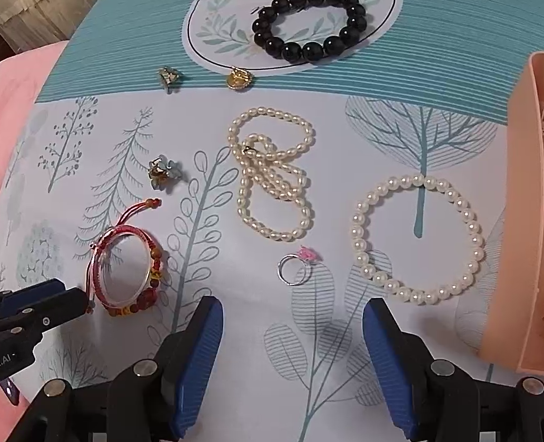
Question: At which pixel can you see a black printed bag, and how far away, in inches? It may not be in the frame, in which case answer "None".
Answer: None

Question: Estimate the distance from the camera to the cloth @ (329,392). I need it in inches. A rough figure will do. It may not be in the frame, in which case answer "None".
Answer: ~6 inches.

Question: How far is the spot at (335,160) from me, looking through this camera, in inches? A rough figure will do.
Answer: ~7 inches.

Question: How far from the camera would you say the spot at (426,165) is, in inches? A rough figure will do.
Answer: ~7 inches.

